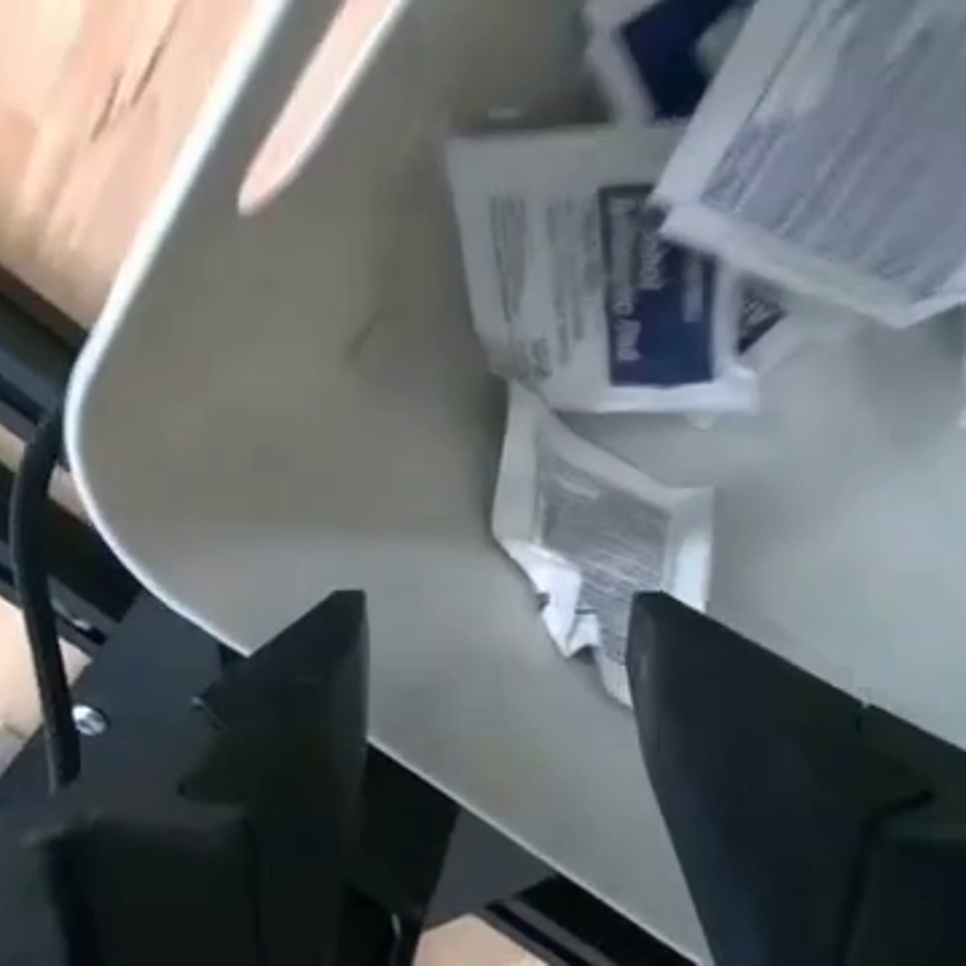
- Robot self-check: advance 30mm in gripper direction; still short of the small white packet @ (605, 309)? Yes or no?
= yes
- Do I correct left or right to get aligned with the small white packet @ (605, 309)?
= right
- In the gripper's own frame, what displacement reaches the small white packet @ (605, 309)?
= 20mm to the right, 33mm up, 58mm forward
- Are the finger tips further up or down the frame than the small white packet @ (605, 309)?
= down
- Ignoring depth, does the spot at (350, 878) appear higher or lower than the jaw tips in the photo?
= lower
